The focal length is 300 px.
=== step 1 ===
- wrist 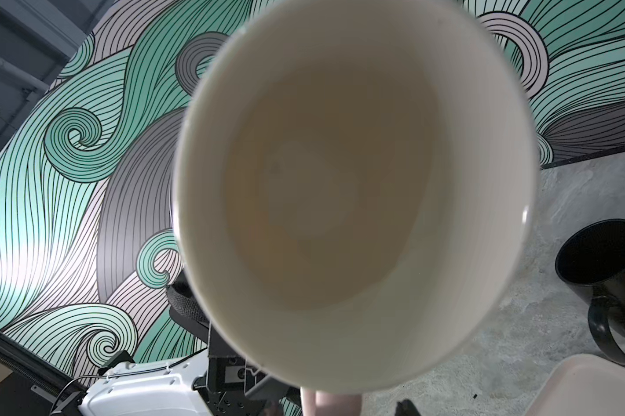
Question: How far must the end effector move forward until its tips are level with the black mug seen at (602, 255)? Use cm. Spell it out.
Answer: Twenty-four centimetres

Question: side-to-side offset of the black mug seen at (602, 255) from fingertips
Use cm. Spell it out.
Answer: Right thirty-one centimetres

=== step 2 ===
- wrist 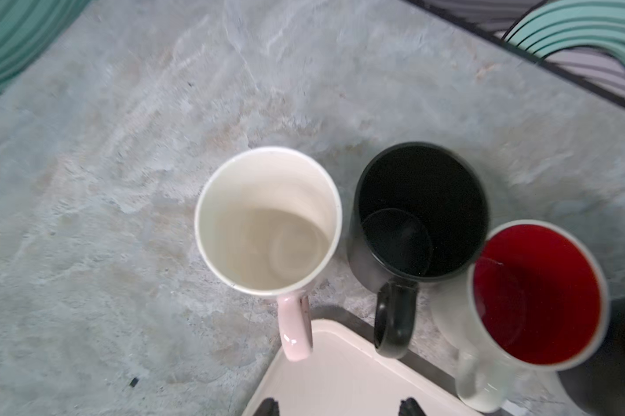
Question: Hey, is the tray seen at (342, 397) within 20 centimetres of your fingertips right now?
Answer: Yes

